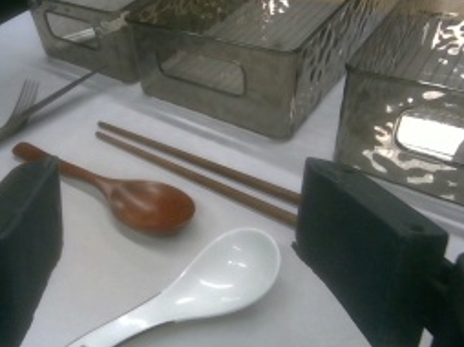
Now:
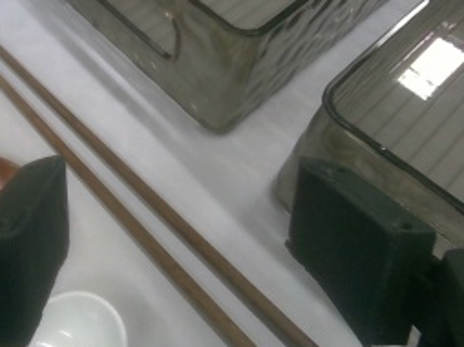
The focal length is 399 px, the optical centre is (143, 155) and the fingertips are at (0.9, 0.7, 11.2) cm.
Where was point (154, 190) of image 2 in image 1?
[254, 179]
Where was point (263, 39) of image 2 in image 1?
[299, 56]
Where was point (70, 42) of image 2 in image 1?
[162, 117]
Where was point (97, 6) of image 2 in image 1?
[180, 85]
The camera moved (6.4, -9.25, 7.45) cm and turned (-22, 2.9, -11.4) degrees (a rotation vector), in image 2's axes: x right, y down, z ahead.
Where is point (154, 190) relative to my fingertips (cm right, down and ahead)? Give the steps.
Same point in image 1: (254, 179)
Lens distortion: small
Corrected for the turn = (254, 179) rotated by (22, -2.9, 11.4) degrees = (245, 44)
Parallax in y = 44 - 190 = -146 px
Pixels from centre = 44 - 155 = -111 px
Depth = (focal length × move down - pixels from centre × move ahead) / parallax = (399 × (-9.25) - (-111) × 7.45) / (-146) = (-3690.75 - (-826.95)) / (-146) = -2863.8 / (-146) = 19.6 cm
Right of the camera = (x - centre x) × depth / focal length = (154 - 143) × 19.6 / 399 = 0.5 cm
Down from the camera = (y - centre y) × depth / focal length = (190 - 155) × 19.6 / 399 = 1.7 cm
Offset = (right, down, depth) - fingertips = (0.5, 1.7, 19.6) - (0.9, 0.7, 11.2) = (-0.4, 1.0, 8.4) cm
Between the fingers? no
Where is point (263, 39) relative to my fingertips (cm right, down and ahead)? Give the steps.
Same point in image 1: (299, 56)
Lens distortion: small
Corrected for the turn = (299, 56) rotated by (22, -2.9, 11.4) degrees = (337, -89)
Parallax in y = -89 - 39 = -128 px
Pixels from centre = -89 - 155 = -244 px
Depth = (focal length × move down - pixels from centre × move ahead) / parallax = (399 × (-9.25) - (-244) × 7.45) / (-128) = (-3690.75 - (-1817.8)) / (-128) = -1872.95 / (-128) = 14.6 cm
Right of the camera = (x - centre x) × depth / focal length = (263 - 143) × 14.6 / 399 = 4.4 cm
Down from the camera = (y - centre y) × depth / focal length = (39 - 155) × 14.6 / 399 = -4.2 cm
Offset = (right, down, depth) - fingertips = (4.4, -4.2, 14.6) - (0.9, 0.7, 11.2) = (3.5, -4.9, 3.4) cm
Between the fingers? no
